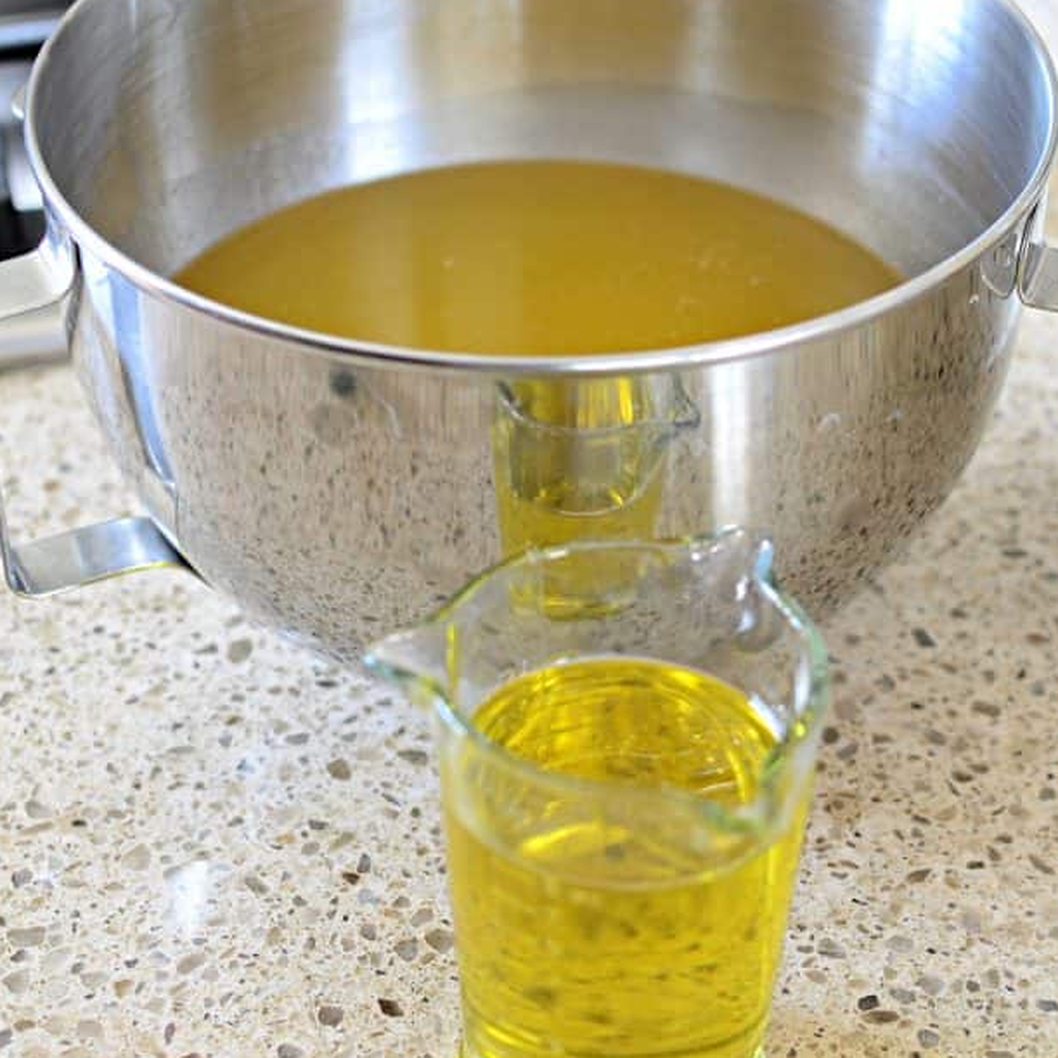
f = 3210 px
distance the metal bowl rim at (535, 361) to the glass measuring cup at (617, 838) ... 10.6 centimetres.
